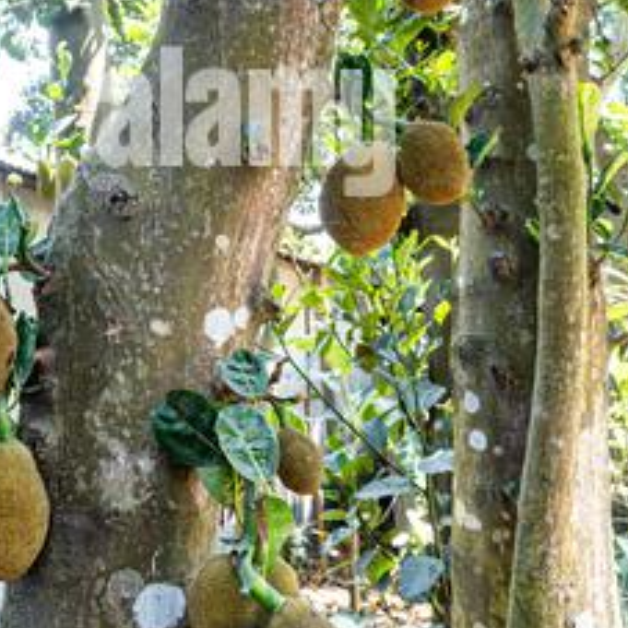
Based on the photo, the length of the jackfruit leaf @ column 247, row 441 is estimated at 12 centimeters.
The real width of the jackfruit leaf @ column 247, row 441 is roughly 8 centimeters.
